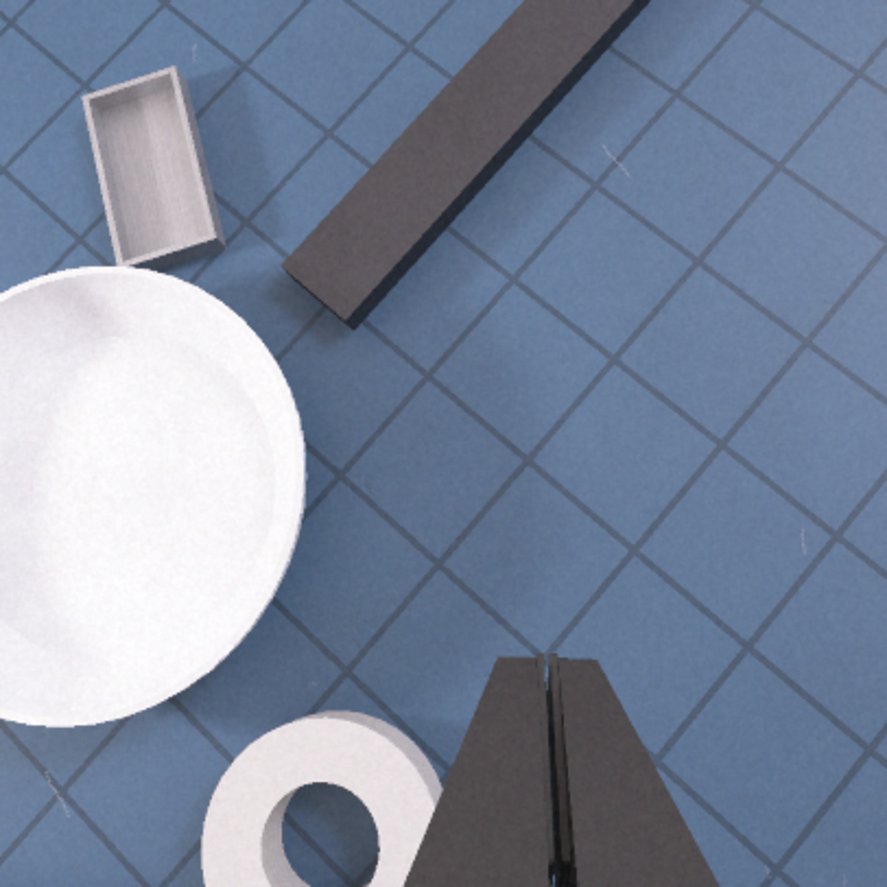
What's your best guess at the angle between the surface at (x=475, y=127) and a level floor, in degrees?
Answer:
0
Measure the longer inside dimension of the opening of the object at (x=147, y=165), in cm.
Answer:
6.0
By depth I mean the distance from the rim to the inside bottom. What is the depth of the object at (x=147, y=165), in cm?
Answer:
0.8
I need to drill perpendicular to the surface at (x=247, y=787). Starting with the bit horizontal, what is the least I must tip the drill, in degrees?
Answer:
90
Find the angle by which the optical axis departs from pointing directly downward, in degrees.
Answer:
12
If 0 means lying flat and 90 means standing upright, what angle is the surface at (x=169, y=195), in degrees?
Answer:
0
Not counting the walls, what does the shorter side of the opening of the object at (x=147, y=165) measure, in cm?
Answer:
2.9
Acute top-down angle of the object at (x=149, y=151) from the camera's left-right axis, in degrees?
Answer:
74
